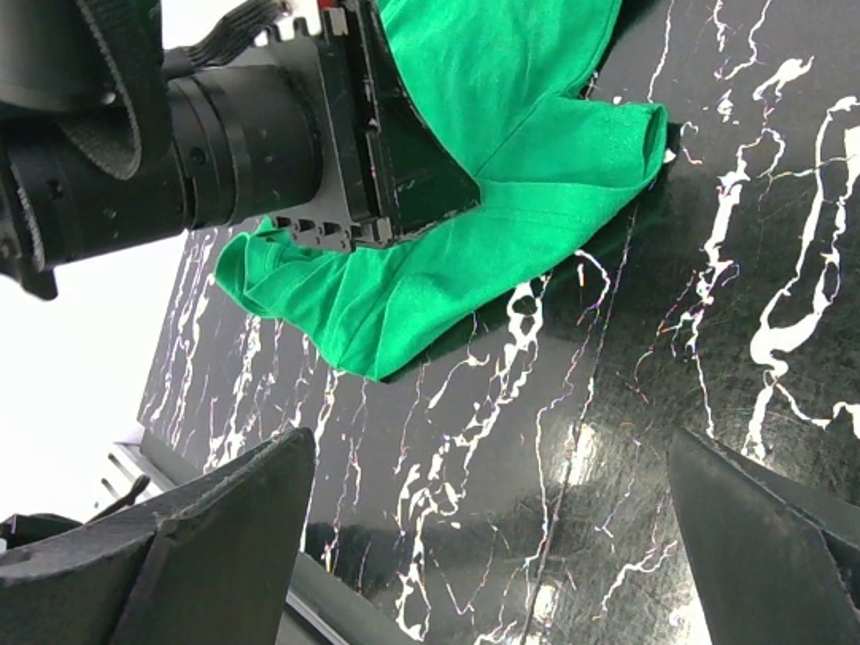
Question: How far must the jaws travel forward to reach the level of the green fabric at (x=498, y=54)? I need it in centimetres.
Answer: 27.1 centimetres

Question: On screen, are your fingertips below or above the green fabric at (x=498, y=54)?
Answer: below

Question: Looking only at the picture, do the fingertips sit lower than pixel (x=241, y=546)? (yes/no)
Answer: no

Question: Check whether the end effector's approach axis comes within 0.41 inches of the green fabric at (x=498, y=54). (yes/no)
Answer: no

